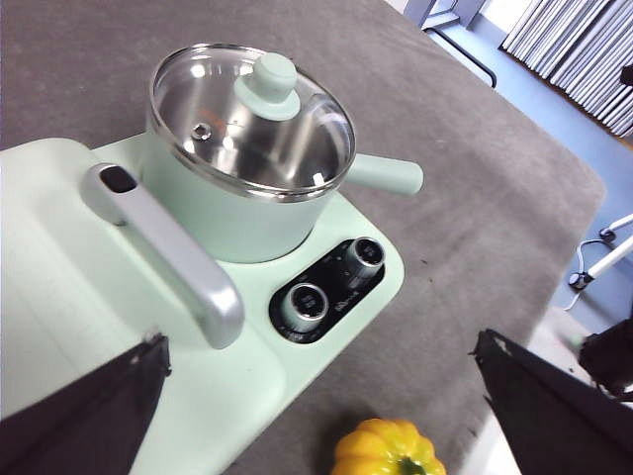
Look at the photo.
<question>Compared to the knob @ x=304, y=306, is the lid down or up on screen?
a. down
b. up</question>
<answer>b</answer>
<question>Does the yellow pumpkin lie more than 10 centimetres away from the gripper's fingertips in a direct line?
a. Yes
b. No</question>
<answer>a</answer>
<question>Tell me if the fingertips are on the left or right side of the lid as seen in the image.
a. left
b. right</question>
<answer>b</answer>
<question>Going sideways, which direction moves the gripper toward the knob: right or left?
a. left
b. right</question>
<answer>a</answer>
